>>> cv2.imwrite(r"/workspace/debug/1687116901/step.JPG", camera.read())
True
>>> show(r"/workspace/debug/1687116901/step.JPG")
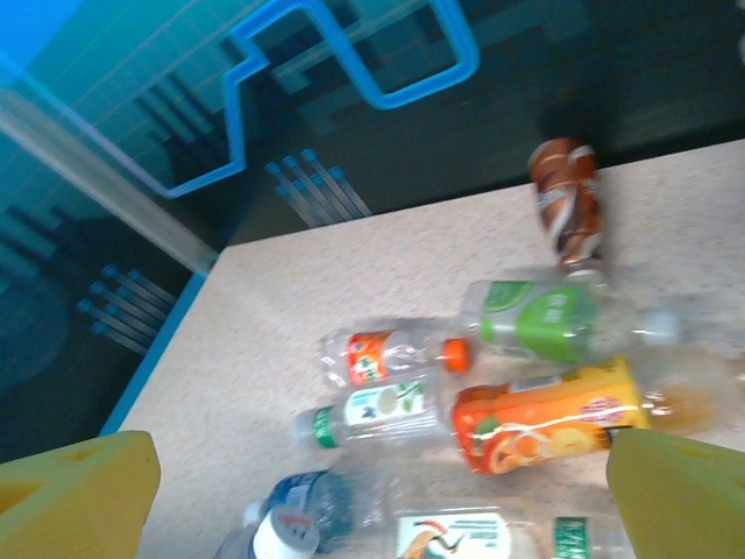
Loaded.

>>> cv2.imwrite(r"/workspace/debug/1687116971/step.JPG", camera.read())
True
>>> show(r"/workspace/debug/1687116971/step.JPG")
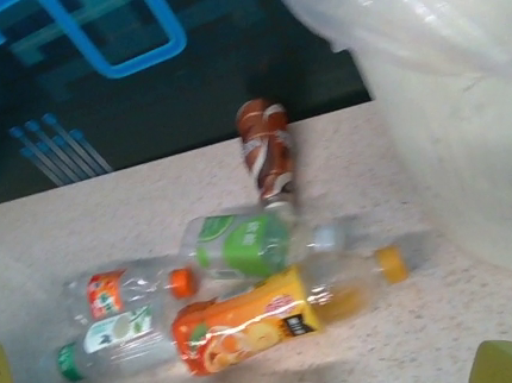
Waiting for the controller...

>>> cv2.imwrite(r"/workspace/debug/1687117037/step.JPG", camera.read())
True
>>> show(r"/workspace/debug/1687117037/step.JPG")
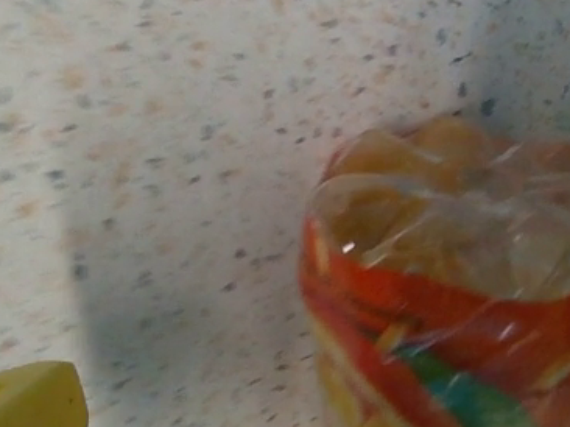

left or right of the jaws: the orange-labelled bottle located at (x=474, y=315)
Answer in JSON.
{"estimate": "right"}
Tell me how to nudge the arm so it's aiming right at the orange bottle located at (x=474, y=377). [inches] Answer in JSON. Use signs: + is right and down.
{"right_in": 0.5, "down_in": -0.2}
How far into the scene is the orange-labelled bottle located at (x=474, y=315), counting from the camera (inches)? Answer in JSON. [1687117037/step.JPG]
{"estimate_in": 3.4}
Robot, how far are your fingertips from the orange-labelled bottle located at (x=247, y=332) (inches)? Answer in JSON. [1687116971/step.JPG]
{"estimate_in": 11.9}
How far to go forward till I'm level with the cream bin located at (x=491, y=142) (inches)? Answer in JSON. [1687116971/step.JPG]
{"estimate_in": 6.8}
